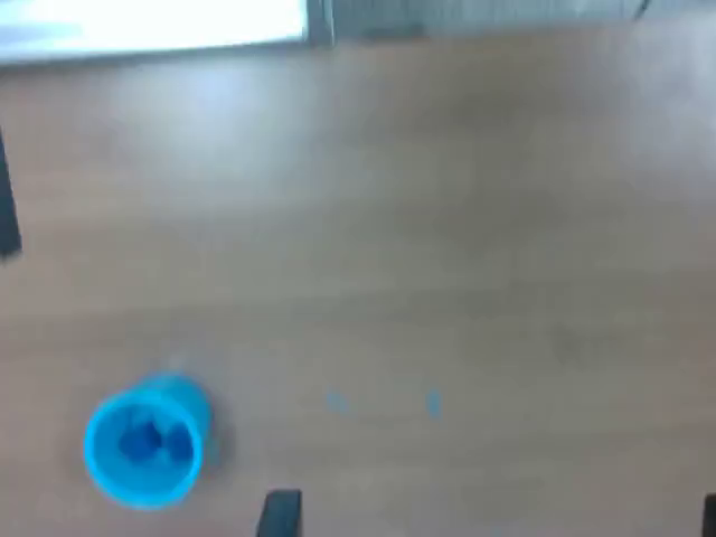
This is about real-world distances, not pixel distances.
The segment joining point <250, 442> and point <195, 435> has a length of 9.5 centimetres.
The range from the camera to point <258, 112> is 59.2 centimetres.
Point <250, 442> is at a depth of 66.0 centimetres.
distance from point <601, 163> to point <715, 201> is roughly 10.7 centimetres
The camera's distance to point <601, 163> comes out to 60.0 centimetres.
